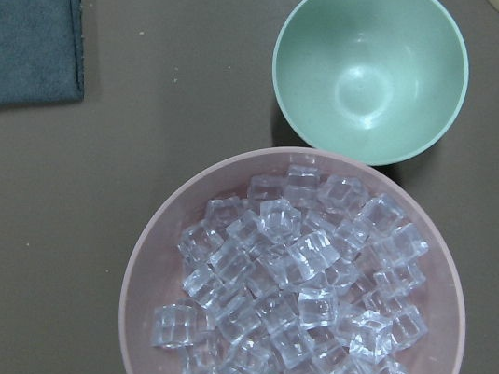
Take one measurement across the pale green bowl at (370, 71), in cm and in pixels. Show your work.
Actual size ~ 13.4 cm
Edges: (277, 38), (463, 96)
Size in pixels = sqrt((463 - 277)**2 + (96 - 38)**2) = 195 px
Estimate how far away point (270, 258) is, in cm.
29.3
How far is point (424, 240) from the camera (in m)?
0.269
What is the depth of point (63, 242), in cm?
35.1
